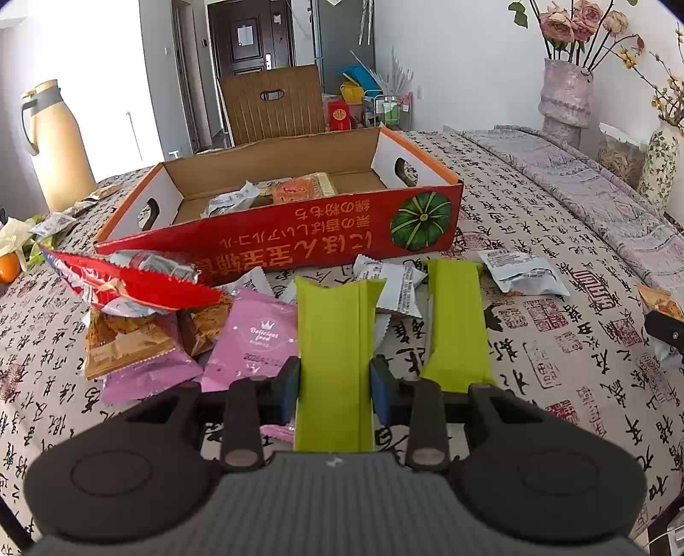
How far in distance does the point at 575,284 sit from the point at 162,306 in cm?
32.7

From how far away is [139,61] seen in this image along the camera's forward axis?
1.732 m

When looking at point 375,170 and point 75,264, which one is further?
point 375,170

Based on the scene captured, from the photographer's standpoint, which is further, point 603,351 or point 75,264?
point 603,351

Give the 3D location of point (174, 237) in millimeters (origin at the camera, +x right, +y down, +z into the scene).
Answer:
(-125, -38, 223)

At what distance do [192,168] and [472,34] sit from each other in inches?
50.06

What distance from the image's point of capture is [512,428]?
0.208 feet

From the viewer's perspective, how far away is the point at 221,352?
0.581ft

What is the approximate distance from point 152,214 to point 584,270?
0.481 meters

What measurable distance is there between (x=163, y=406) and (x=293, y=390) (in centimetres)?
4.7

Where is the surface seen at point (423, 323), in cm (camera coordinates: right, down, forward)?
(6.3, 2.7, 22.2)

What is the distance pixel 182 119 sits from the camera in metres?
2.723

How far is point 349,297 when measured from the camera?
151mm

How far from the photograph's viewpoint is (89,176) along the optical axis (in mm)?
531

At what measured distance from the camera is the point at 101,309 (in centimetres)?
13.8

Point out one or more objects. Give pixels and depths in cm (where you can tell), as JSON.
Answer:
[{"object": "red bag", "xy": [128, 286], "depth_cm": 12.6}, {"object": "red cardboard box", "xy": [299, 231], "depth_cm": 24.5}, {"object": "yellow thermos", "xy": [56, 141]}, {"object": "brown packet", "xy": [124, 337], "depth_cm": 15.8}, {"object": "long lime-green snack pack", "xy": [336, 342], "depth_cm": 13.9}, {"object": "wooden chair", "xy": [273, 102], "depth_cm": 104.0}]

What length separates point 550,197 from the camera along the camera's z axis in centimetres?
38.8

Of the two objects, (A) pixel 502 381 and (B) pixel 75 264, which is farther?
(A) pixel 502 381
